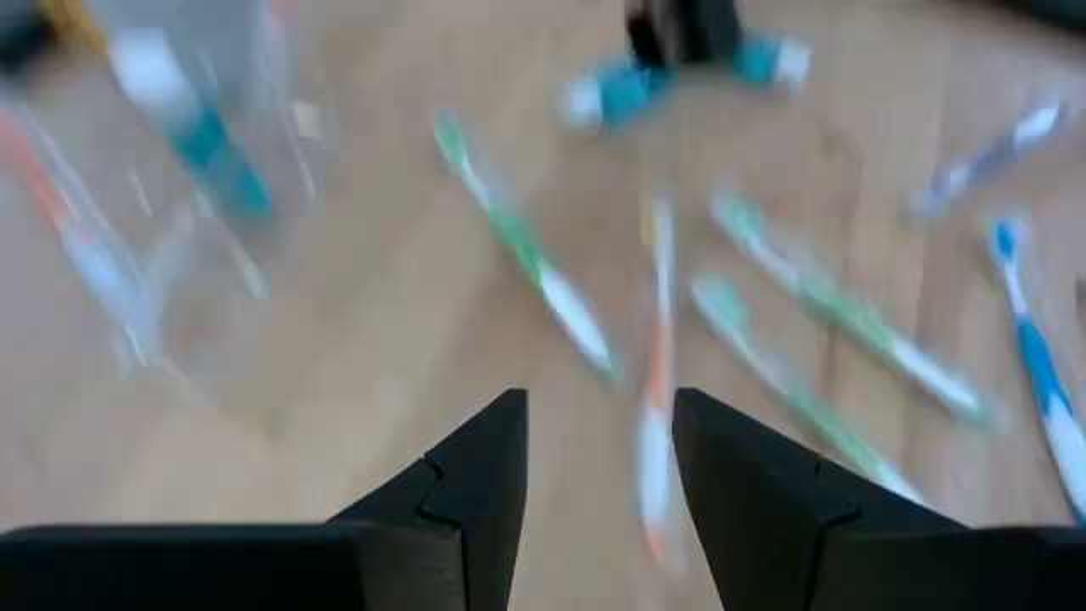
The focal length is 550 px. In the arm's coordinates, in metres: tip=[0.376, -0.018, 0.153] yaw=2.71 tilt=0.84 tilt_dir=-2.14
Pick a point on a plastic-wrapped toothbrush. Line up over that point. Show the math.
Plastic-wrapped toothbrush: at (811, 287)
Where the gripper would land: (519, 514)
Error right in the image ~ 0.165 m
Error up in the image ~ 0.123 m
Image right, in the arm's axes = (cos(yaw), sin(yaw)) = (cos(2.71), sin(2.71)) = (-0.908, 0.418)
Image up, in the arm's axes = (-sin(yaw), cos(yaw)) = (-0.418, -0.908)
Move = error right * image right + error up * image up = 0.165 * (-0.908, 0.418) + 0.123 * (-0.418, -0.908) = (-0.201, -0.043) m
New position = tip + move = (0.376, -0.018) + (-0.201, -0.043) = (0.175, -0.061) m
Length of the move = sqrt((-0.201)**2 + (-0.043)**2) = 0.206 m
Lined up before the move (within 0.02 m)? 0.206 >= 0.02, so no
